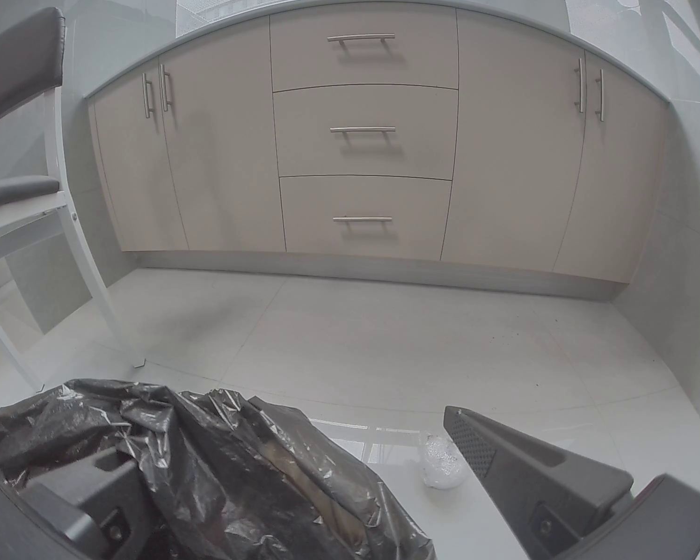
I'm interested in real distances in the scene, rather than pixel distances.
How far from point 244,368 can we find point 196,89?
76.5 cm

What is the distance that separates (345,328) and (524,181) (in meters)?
0.609

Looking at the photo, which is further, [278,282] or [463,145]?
[278,282]

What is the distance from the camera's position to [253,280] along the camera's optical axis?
79.8 centimetres

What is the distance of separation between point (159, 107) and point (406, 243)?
869mm

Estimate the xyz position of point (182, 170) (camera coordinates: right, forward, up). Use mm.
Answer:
(-516, 616, 354)

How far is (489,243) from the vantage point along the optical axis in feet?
2.092

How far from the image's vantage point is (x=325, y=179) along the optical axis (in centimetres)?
61.0

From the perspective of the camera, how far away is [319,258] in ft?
2.564

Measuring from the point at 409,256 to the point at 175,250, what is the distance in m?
0.824

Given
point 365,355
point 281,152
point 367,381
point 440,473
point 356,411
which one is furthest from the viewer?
point 281,152

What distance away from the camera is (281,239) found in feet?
2.311

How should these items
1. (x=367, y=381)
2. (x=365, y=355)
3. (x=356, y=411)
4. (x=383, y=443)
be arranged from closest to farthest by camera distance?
(x=383, y=443)
(x=356, y=411)
(x=367, y=381)
(x=365, y=355)

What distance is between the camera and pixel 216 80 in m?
0.488

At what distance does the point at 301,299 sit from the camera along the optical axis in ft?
2.302

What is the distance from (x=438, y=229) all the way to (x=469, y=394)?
0.416m

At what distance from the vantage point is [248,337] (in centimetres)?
54.7

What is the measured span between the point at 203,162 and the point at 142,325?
0.522m

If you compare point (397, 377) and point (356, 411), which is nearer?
point (356, 411)

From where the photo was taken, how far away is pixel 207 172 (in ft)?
2.029

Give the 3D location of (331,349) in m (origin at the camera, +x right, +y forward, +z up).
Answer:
(-0.039, 0.527, -0.154)

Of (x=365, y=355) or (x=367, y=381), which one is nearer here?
(x=367, y=381)

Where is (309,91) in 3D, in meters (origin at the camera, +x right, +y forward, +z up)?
(-0.090, 0.503, 0.463)
